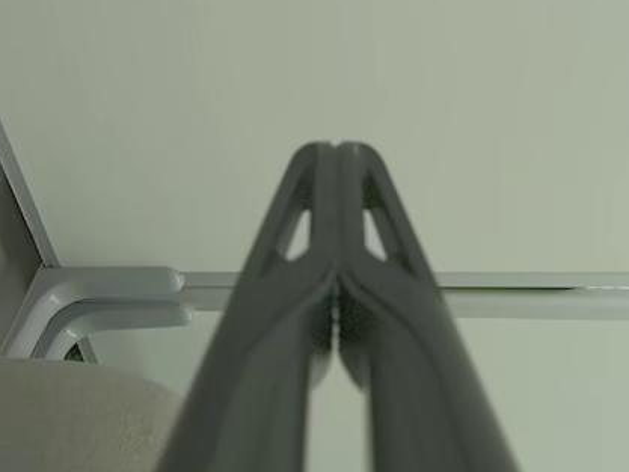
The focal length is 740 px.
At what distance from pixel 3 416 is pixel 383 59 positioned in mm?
473

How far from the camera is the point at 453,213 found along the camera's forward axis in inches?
32.85

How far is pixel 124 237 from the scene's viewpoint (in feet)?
2.99

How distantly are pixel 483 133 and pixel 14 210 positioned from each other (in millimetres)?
624

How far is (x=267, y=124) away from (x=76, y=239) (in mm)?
315

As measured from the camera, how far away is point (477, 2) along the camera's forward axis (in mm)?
642

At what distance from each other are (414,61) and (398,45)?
0.074 ft

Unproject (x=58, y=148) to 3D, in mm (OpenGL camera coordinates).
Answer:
(-286, 99, -818)

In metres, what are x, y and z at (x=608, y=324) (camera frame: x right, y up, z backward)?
(0.359, -0.106, -0.919)

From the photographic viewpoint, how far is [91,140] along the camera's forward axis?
2.641 feet

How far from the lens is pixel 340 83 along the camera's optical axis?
0.72 m

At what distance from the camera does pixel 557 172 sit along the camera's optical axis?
30.51 inches

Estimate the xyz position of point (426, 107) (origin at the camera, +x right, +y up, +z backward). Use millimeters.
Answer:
(114, 130, -734)

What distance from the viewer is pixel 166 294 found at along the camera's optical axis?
955 millimetres

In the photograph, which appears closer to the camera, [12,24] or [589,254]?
[12,24]

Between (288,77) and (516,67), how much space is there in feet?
0.73

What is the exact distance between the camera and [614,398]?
40.31 inches

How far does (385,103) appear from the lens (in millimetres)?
734

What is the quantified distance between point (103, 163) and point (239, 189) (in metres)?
0.15
